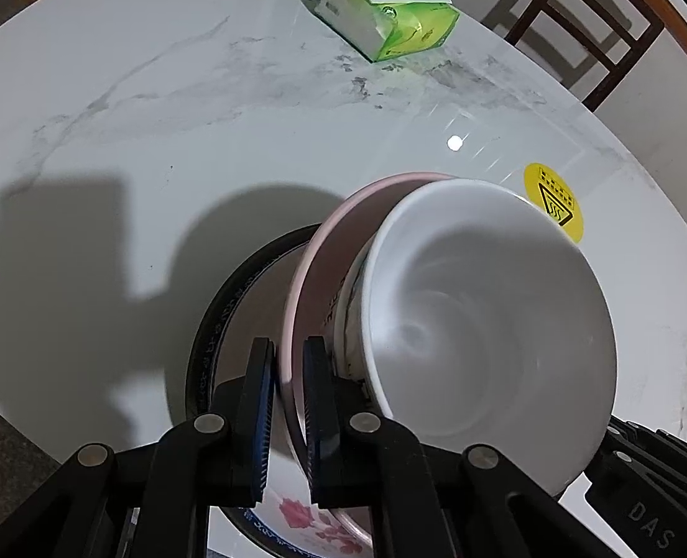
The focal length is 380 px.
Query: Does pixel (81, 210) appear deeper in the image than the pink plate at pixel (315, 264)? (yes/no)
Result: yes
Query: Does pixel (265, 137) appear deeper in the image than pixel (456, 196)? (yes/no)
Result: yes
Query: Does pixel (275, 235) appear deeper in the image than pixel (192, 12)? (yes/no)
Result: no
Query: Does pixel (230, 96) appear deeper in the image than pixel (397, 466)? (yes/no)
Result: yes
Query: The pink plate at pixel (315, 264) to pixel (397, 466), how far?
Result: about 8.0 cm
